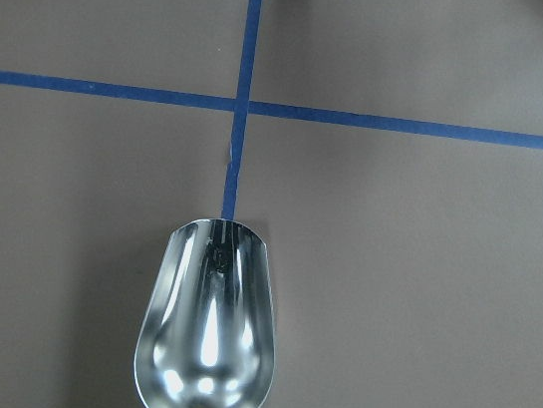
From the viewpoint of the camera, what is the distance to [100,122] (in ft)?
1.16

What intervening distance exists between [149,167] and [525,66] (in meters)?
0.30

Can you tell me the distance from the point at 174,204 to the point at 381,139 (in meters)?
0.17

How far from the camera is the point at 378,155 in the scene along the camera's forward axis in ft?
1.18

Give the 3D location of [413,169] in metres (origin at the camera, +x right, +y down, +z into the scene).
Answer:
(0.110, -0.027, 0.361)

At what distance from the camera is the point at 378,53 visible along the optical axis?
0.36m

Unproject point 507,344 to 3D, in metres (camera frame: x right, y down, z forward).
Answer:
(0.182, 0.109, 0.364)

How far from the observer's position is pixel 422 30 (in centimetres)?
36.0

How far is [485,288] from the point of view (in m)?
0.36

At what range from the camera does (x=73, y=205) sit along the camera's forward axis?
13.88 inches

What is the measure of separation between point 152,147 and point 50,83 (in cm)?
9.4

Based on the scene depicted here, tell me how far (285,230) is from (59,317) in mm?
187

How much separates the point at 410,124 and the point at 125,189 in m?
0.23

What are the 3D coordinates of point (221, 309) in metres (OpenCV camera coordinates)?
(-0.036, 0.077, 0.337)

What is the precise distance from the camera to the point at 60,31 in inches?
13.81

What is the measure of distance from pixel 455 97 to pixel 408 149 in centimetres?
5.4

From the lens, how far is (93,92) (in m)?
0.35

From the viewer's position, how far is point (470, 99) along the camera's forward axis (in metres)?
0.36
